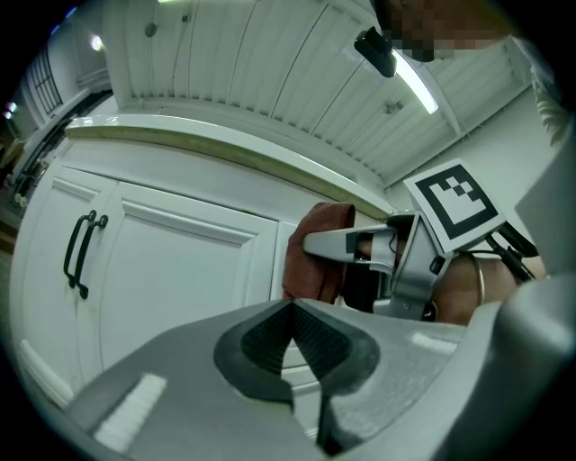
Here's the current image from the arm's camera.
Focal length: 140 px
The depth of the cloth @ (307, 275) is 15.9 centimetres.
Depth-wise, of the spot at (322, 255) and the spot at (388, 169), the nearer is the spot at (322, 255).
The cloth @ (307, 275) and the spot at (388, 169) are 332.6 centimetres apart.
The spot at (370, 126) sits 165.8 centimetres from the camera.
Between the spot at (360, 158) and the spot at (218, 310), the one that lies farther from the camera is the spot at (360, 158).
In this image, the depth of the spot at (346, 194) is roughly 29.4 centimetres.
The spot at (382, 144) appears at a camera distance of 189.0 centimetres.
